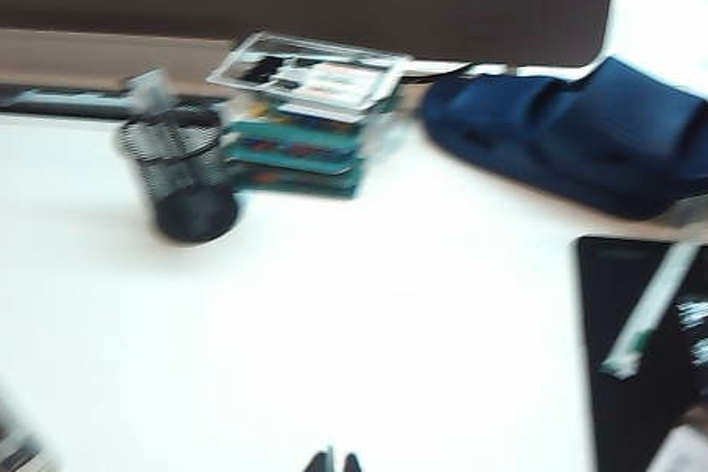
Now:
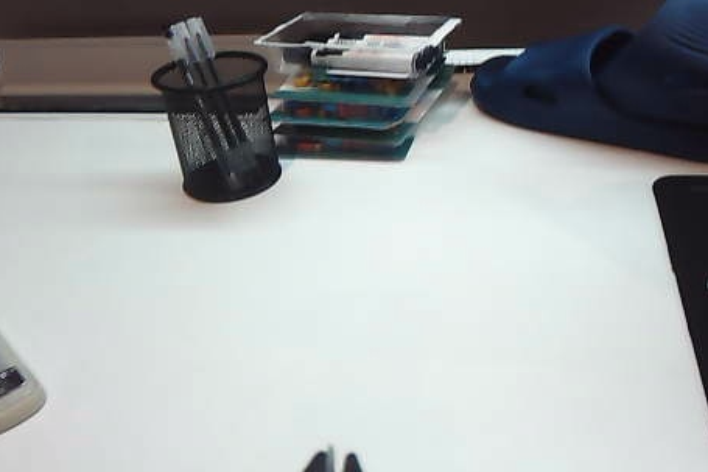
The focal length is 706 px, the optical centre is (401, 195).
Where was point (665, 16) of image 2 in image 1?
[593, 91]
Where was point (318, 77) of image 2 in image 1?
[271, 110]
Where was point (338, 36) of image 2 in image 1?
[290, 64]
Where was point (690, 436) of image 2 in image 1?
out of view
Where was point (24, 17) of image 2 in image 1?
out of view
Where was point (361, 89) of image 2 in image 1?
[313, 126]
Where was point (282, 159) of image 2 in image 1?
[243, 192]
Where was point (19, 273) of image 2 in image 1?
[8, 327]
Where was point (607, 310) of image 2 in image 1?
[523, 387]
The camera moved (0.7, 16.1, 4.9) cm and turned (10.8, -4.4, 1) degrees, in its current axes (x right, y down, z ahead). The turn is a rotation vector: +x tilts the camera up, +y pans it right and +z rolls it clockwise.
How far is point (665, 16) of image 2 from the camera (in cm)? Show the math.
Match in image 1: (593, 91)
Lens distortion: small
Without the rotation = (593, 91) rotated by (-10.8, 4.4, -1) degrees = (650, 220)
Parallax in y = 220 - 16 = 204 px
Pixels from centre = 220 - 195 = 25 px
Depth = (focal length × move down - pixels from centre × move ahead) / parallax = (706 × 16.1 - 25 × 4.9) / 204 = (11366.6 - 122.5) / 204 = 11244.1 / 204 = 55.1 cm
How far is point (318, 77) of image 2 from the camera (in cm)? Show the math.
Match in image 1: (271, 110)
Lens distortion: small
Without the rotation = (271, 110) rotated by (-10.8, 4.4, -1) degrees = (327, 246)
Parallax in y = 246 - 77 = 169 px
Pixels from centre = 246 - 195 = 51 px
Depth = (focal length × move down - pixels from centre × move ahead) / parallax = (706 × 16.1 - 51 × 4.9) / 169 = (11366.6 - 249.9) / 169 = 11116.7 / 169 = 65.8 cm
